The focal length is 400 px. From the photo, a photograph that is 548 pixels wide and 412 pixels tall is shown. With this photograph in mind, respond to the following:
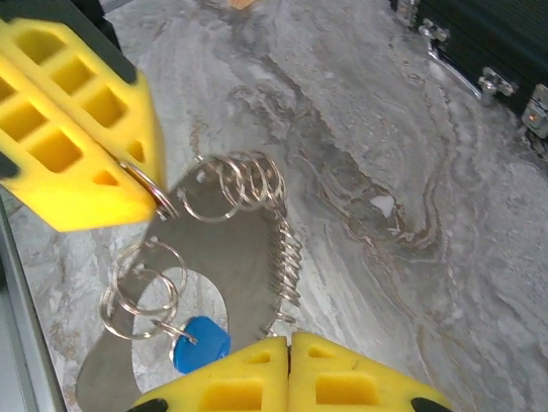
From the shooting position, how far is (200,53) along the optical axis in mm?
502

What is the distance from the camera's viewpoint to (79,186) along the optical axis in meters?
0.110

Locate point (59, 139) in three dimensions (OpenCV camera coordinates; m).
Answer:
(-0.061, -0.019, 0.112)

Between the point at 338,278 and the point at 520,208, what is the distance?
15.8cm

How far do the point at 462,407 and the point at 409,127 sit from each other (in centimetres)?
24.2

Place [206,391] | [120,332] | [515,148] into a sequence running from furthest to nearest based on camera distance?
[515,148] → [120,332] → [206,391]

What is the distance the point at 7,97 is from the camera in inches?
4.51

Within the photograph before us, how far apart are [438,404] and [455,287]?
25.1 cm

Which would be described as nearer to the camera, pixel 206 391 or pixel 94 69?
pixel 206 391

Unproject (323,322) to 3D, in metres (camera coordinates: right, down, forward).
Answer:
(0.036, 0.086, 0.291)

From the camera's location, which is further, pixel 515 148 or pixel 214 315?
pixel 515 148

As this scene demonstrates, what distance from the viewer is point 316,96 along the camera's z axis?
1.383 feet

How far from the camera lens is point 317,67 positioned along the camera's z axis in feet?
1.467

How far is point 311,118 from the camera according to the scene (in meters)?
0.405

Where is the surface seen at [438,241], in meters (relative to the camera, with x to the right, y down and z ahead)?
(0.130, 0.028, 0.308)

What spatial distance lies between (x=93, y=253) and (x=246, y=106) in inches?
8.43

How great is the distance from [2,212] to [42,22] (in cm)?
36.9

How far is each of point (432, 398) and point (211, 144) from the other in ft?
1.220

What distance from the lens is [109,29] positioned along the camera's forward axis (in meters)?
0.168

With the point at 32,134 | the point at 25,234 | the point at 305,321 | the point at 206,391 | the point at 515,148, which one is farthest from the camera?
the point at 25,234

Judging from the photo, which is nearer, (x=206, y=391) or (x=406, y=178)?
(x=206, y=391)

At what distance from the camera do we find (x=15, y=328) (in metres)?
0.337

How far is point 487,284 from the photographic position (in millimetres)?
283
